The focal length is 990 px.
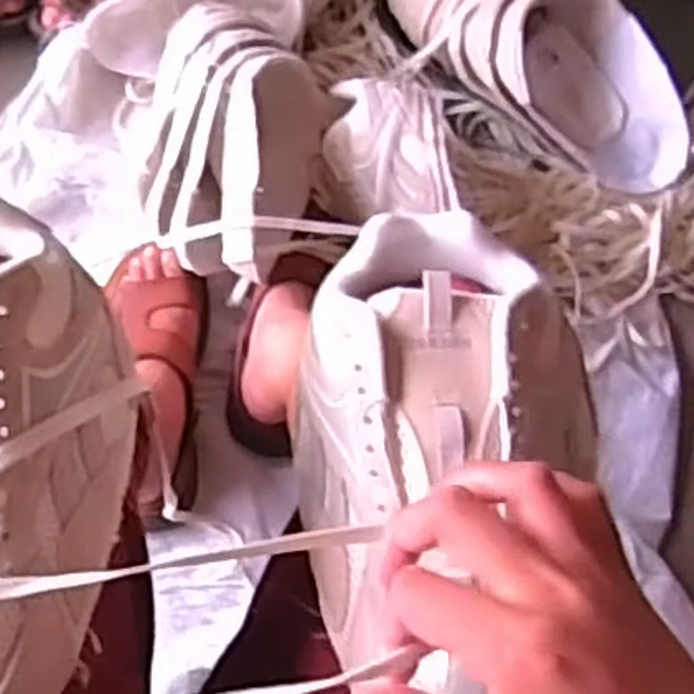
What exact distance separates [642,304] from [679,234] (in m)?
0.084

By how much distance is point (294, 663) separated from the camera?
1.547ft

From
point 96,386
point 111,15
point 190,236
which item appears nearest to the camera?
point 96,386

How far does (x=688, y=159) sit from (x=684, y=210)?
0.053m

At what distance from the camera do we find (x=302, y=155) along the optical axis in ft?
3.273

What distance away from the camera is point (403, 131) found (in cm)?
91.7

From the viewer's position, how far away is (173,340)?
896 mm

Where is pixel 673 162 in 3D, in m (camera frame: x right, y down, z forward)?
(0.332, -0.194, 1.071)

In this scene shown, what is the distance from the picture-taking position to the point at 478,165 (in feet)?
3.544

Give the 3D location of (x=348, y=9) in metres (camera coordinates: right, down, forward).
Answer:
(0.001, -0.385, 1.116)

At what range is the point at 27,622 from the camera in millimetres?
389

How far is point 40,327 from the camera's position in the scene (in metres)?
0.408

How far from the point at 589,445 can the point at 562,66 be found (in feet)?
2.250

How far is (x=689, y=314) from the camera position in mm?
1084

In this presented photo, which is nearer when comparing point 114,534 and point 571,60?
point 114,534

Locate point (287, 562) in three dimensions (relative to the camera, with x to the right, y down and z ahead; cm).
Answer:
(-3.1, 10.8, 50.5)

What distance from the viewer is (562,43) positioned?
107.6cm

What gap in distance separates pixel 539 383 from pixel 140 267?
570 millimetres

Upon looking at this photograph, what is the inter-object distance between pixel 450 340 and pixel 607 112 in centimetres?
70.6

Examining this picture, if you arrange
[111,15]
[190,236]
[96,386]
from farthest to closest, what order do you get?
[111,15] → [190,236] → [96,386]

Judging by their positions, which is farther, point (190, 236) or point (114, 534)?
point (190, 236)

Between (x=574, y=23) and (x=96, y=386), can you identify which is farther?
(x=574, y=23)

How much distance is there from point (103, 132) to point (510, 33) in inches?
17.25
